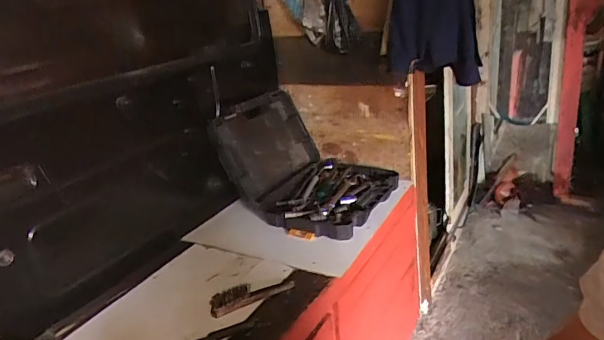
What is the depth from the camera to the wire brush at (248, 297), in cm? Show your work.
Opposite edges: (210, 315), (293, 281)
True size across the line of sight ≈ 22.4 cm
Size in the image = √((293 − 210)² + (315 − 281)²) = 90 px
Focal length ≈ 440 px
Depth = focal length × true size ÷ size in the image = 440 × 22.4 ÷ 90 = 109.5 cm
